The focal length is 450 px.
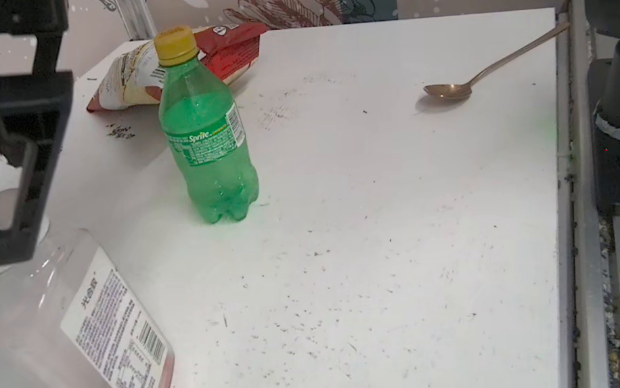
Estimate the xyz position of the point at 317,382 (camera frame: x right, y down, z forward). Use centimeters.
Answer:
(0.3, 11.0, 28.5)

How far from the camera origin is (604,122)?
1.314 feet

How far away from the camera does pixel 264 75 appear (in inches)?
24.52

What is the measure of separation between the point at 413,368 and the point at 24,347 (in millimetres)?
215

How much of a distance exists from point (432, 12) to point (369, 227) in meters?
0.453

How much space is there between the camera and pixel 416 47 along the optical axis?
60.0 centimetres

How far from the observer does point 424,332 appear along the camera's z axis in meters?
0.303

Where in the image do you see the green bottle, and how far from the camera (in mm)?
(208, 144), 353 mm

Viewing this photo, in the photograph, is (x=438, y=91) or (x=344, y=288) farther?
(x=438, y=91)

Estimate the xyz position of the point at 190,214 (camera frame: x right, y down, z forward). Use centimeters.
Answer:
(-11.7, 1.8, 42.8)

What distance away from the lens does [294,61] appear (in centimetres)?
63.7

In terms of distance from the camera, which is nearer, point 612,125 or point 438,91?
point 612,125

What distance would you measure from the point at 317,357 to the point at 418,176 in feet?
0.613

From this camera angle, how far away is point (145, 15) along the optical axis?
0.888 meters

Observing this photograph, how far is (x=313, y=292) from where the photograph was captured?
1.109 ft

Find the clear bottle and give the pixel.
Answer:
(107, 342)

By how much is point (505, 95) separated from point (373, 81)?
5.55 inches

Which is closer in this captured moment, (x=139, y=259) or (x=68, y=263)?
(x=68, y=263)

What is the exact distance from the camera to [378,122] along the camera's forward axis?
48.7cm
